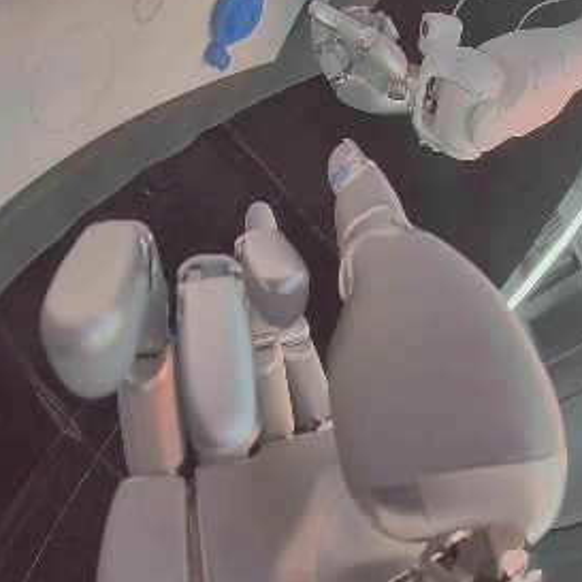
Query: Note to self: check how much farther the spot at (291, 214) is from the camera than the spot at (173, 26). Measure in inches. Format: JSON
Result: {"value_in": 30.2}
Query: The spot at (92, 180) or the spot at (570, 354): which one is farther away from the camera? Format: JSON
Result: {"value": "spot at (570, 354)"}
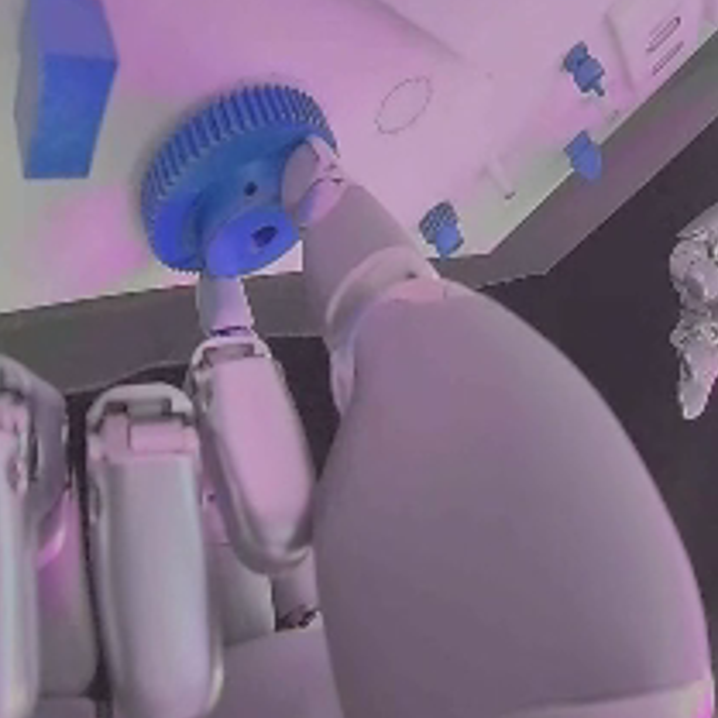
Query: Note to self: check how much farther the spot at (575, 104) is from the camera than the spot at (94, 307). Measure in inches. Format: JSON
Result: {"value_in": 3.2}
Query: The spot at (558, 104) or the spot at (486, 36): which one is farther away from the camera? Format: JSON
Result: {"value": "spot at (558, 104)"}
